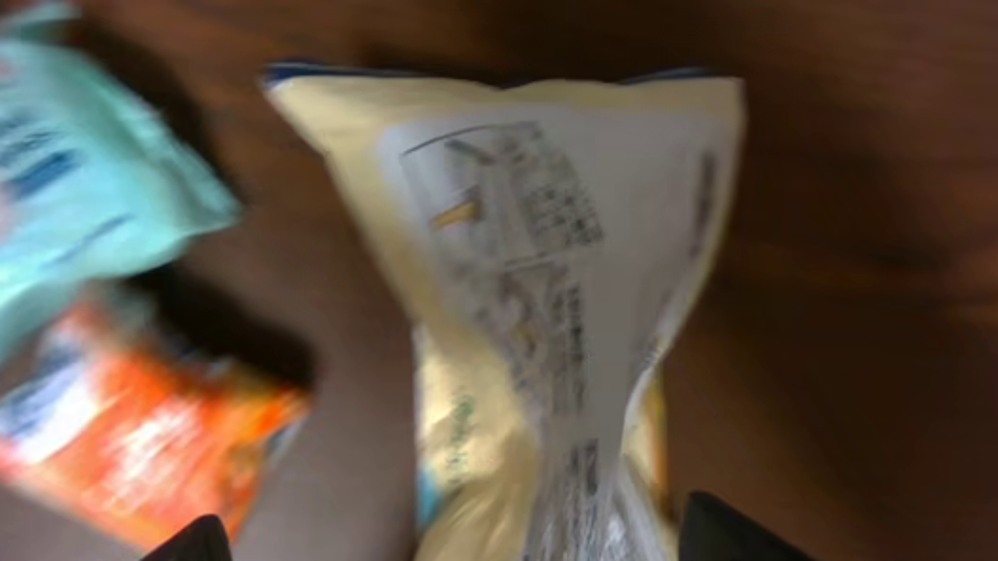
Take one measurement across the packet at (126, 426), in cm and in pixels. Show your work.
Physical span ~ 6.3 cm
Endpoints: (32, 373), (254, 499)
Span in the image = sqrt((254 - 32)**2 + (499 - 373)**2) = 255 px
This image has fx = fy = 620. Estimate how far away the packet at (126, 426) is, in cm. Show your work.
Depth = focal length * physical span / span in the image = 620 * 6.3 / 255 = 15.3 cm
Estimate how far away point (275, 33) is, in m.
0.188
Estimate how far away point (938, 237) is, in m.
0.225
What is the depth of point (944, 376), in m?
0.227
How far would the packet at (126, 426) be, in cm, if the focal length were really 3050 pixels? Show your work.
Depth = focal length * physical span / span in the image = 3050 * 6.3 / 255 = 75.4 cm
